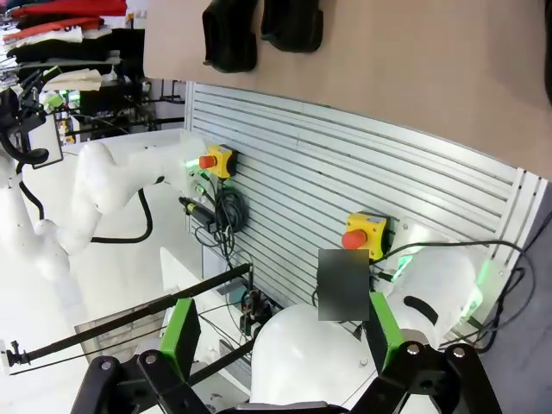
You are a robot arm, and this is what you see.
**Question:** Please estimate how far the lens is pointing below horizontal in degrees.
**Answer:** 42

